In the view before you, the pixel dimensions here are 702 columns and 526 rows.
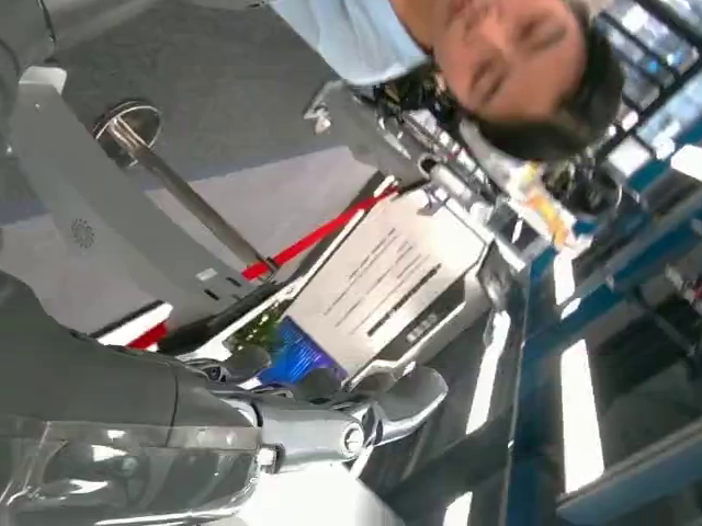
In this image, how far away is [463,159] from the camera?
6.520 feet

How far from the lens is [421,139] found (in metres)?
2.053

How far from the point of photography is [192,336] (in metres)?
1.224

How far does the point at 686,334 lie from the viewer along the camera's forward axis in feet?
5.983

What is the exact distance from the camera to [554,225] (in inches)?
71.24
